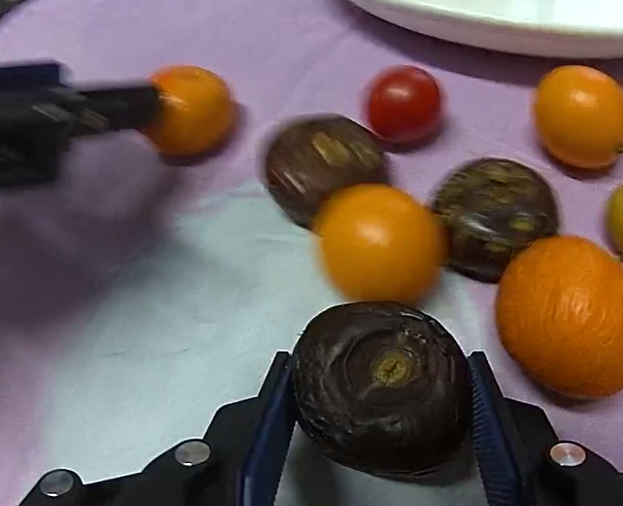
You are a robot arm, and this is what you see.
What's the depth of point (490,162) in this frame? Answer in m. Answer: Approx. 0.141 m.
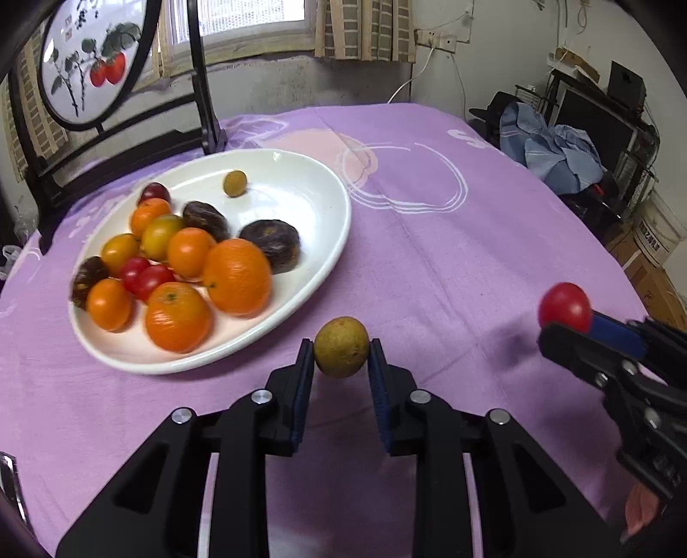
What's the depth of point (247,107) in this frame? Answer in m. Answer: Approx. 0.759 m.
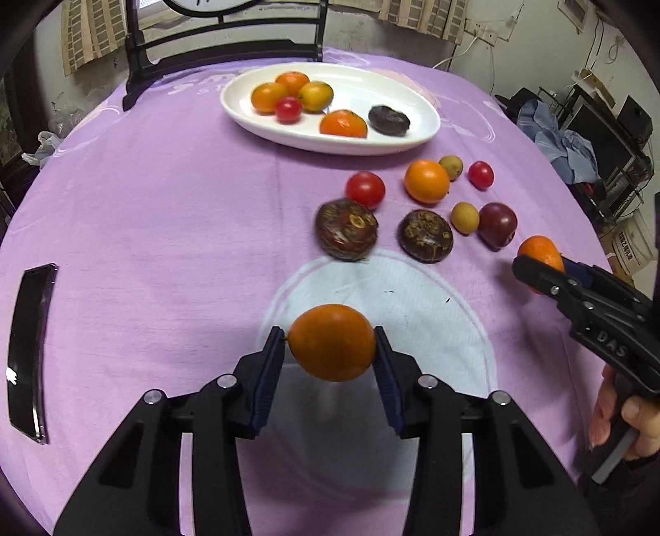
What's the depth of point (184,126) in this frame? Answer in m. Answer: Approx. 0.227 m.
